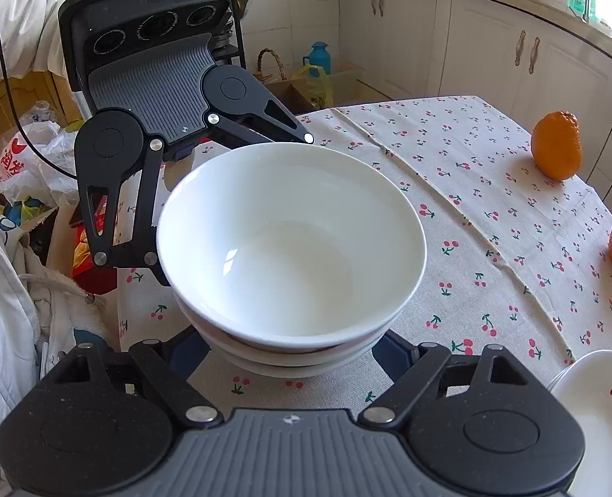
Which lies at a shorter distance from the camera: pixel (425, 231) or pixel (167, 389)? pixel (167, 389)
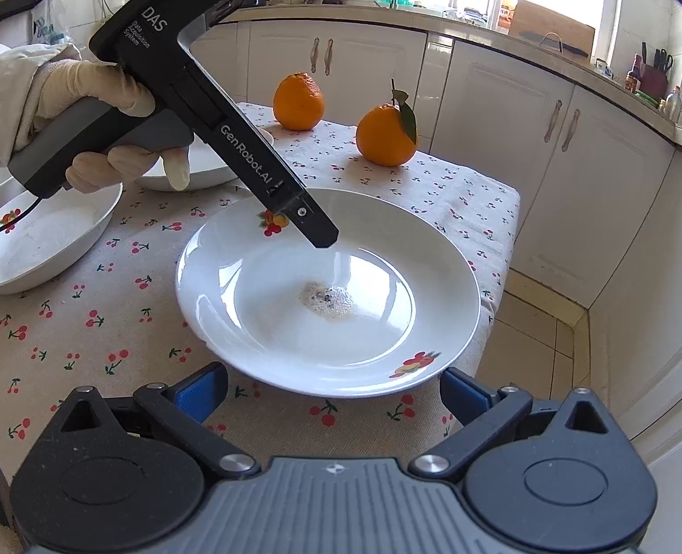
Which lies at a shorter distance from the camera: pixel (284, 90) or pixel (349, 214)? pixel (349, 214)
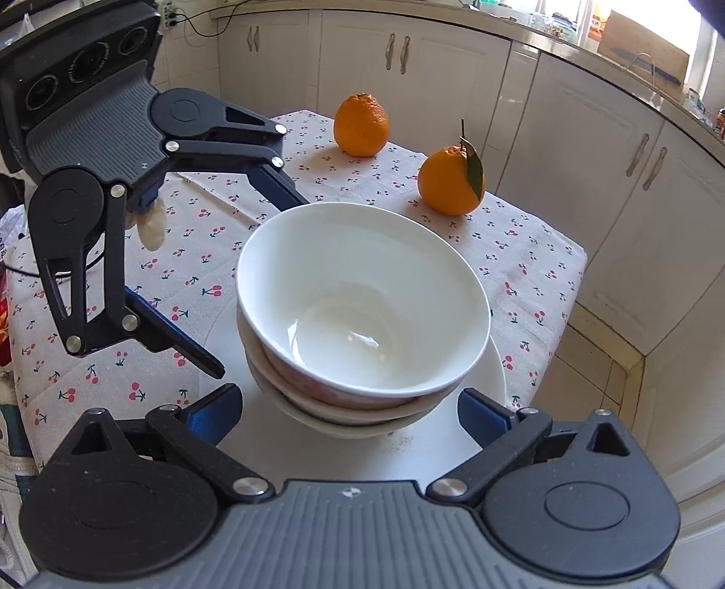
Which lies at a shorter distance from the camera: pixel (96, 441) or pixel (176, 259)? pixel (96, 441)
